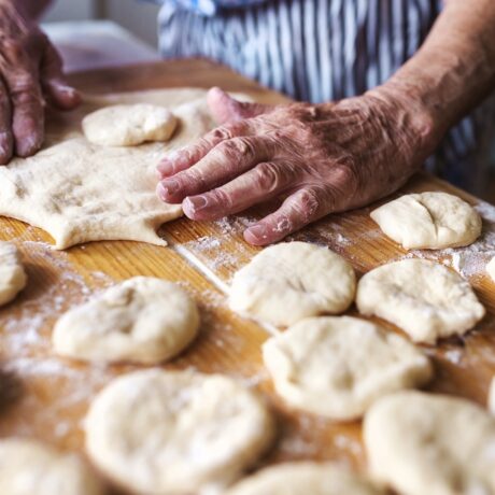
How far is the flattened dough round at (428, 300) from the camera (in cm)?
50.9
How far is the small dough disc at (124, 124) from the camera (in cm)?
65.1
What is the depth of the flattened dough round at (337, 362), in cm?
45.0
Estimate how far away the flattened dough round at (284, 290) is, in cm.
50.7
